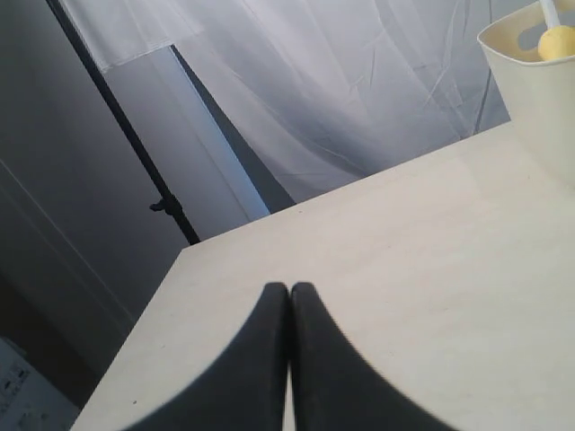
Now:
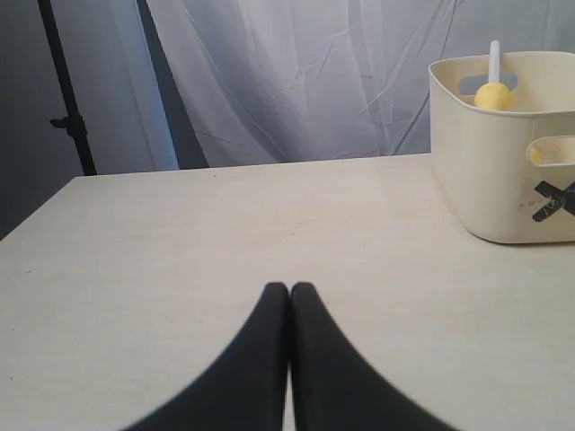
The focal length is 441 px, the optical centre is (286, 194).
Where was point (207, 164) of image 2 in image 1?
[294, 202]
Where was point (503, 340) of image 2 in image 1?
out of view
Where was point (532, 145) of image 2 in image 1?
out of view
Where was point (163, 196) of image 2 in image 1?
[260, 245]
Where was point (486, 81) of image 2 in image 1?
[546, 28]
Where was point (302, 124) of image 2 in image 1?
[370, 135]
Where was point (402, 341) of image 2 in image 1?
[537, 330]
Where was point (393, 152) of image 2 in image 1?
[473, 131]
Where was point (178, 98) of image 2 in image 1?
[249, 150]
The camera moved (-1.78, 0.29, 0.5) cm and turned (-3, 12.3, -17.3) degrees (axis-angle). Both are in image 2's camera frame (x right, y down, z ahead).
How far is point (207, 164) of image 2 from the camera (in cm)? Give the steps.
In image 1: (294, 202)
Lens distortion: small
With the camera's turn undone = (294, 202) rotated by (3, -12.3, 17.3) degrees = (200, 167)
Shift in x = 200 - 207 = -7 px, too small to triangulate
Depth ~ 101.9 cm
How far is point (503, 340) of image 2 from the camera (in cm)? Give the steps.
In image 1: out of view, so can't triangulate
Depth ~ 35.0 cm
